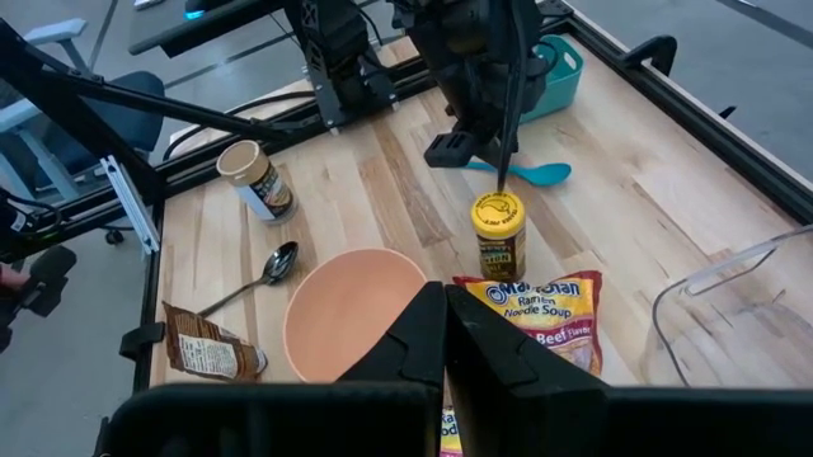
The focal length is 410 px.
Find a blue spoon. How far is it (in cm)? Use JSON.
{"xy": [546, 175], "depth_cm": 51.7}
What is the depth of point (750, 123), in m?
1.513
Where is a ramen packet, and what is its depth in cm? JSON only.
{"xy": [551, 310], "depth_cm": 36.1}
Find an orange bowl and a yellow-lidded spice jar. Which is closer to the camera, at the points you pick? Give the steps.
Orange bowl: pixel (353, 293), depth ≈ 45.5 cm
Yellow-lidded spice jar: pixel (498, 210), depth ≈ 37.6 cm
Depths: 37.6 < 45.5
Answer: yellow-lidded spice jar
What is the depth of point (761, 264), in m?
0.399
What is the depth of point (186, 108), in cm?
58.7
